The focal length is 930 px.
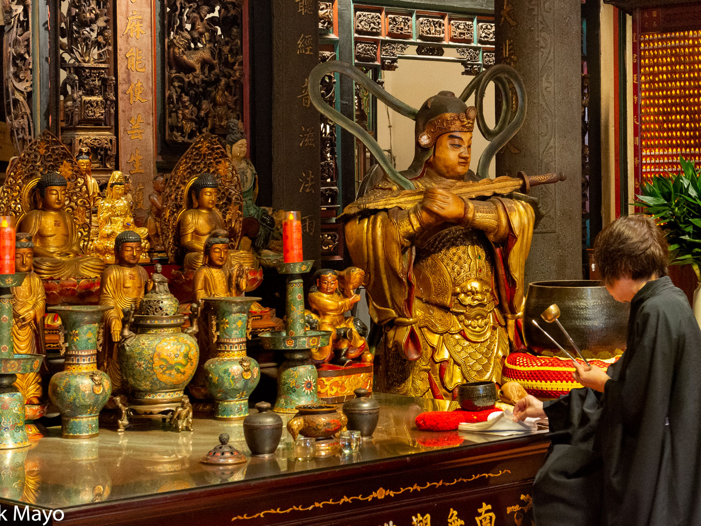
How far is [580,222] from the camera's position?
14.9 feet

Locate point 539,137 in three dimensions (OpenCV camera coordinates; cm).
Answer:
(90, -60, 444)

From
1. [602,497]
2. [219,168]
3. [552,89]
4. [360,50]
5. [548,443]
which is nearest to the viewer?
[602,497]

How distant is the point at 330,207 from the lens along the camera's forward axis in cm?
787

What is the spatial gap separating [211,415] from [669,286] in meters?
1.37

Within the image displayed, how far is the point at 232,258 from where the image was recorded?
3160 millimetres

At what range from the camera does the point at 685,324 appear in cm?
190

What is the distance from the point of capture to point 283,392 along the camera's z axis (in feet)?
8.86

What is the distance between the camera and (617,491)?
6.36 feet

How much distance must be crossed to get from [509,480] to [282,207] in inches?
137

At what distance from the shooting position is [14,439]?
2272 mm

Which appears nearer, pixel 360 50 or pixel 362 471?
pixel 362 471

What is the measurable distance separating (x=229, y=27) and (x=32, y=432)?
4.81 meters

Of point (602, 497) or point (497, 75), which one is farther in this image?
point (497, 75)

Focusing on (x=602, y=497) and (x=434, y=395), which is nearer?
(x=602, y=497)

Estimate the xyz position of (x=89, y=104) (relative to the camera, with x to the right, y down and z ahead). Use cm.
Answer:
(-172, -105, 614)

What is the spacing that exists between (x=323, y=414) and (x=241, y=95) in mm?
4778

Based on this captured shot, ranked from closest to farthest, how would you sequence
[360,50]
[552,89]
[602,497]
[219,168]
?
1. [602,497]
2. [219,168]
3. [552,89]
4. [360,50]

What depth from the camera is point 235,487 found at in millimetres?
1900

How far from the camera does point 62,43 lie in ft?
20.2

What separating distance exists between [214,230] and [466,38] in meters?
6.19

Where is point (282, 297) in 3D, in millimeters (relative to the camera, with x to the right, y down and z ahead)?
(-357, 183, 4910)

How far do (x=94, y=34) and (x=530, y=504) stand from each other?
15.9 ft
